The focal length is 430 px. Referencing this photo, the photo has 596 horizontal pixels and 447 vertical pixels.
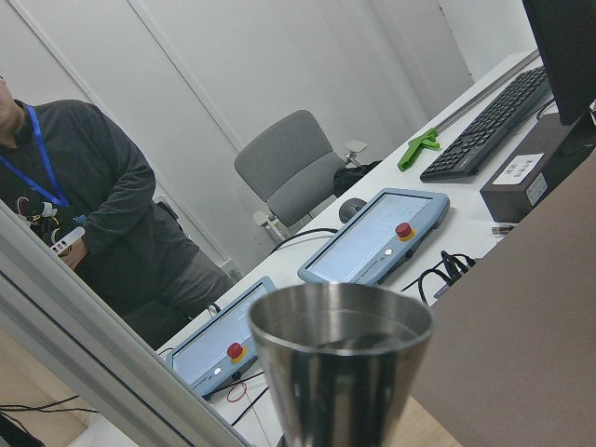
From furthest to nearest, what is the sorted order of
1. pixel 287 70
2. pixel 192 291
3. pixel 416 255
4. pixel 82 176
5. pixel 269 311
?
pixel 287 70 → pixel 192 291 → pixel 82 176 → pixel 416 255 → pixel 269 311

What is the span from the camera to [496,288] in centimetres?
48.3

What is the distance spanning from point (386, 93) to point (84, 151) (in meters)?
1.727

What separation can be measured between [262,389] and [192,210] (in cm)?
168.4

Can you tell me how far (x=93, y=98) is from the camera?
80.65 inches

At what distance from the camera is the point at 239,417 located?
0.724 metres

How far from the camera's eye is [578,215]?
498 millimetres

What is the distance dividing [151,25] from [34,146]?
46.82 inches

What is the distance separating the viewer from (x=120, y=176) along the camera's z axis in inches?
49.57

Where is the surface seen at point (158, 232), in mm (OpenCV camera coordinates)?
(-441, 20, 1366)

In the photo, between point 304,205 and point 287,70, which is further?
point 287,70

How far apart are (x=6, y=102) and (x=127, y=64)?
106.4cm

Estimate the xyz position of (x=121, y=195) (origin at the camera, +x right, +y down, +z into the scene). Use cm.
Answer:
(-50.1, -8.8, 122.6)

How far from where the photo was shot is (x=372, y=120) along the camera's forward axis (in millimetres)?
2619

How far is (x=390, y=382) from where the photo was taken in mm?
180

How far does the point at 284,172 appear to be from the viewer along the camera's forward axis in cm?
203.3

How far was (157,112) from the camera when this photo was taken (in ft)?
7.110

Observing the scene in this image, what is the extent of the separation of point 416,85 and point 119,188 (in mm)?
1659

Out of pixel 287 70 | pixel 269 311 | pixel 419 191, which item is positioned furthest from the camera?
pixel 287 70

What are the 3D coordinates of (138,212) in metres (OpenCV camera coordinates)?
(-0.466, -0.039, 1.259)

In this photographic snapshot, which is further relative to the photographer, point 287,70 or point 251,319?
point 287,70

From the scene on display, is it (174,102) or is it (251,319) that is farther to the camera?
(174,102)

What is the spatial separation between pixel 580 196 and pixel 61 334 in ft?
1.886
